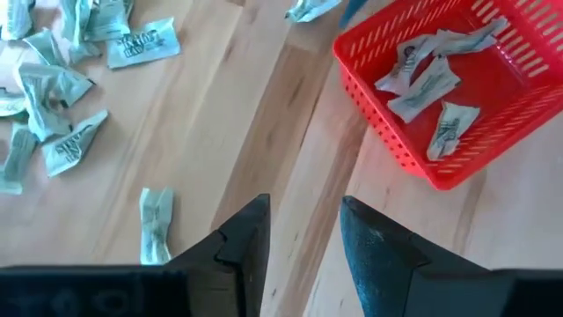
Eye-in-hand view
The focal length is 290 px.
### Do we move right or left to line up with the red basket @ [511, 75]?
right

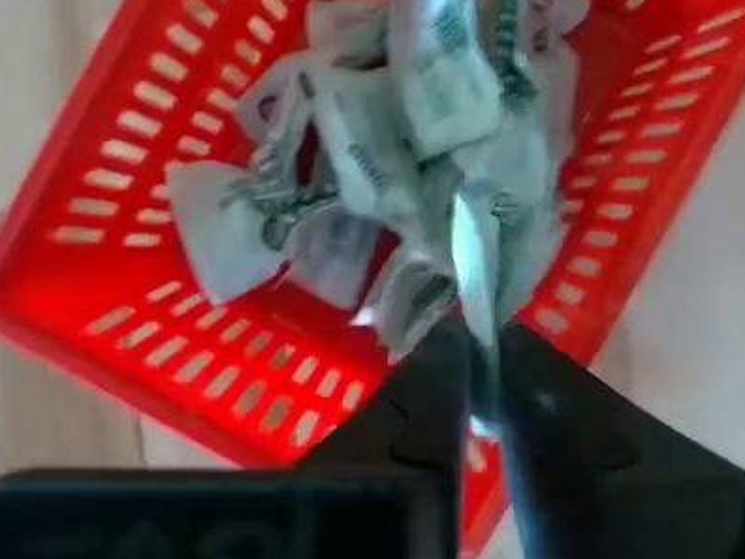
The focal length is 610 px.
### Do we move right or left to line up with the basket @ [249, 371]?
left

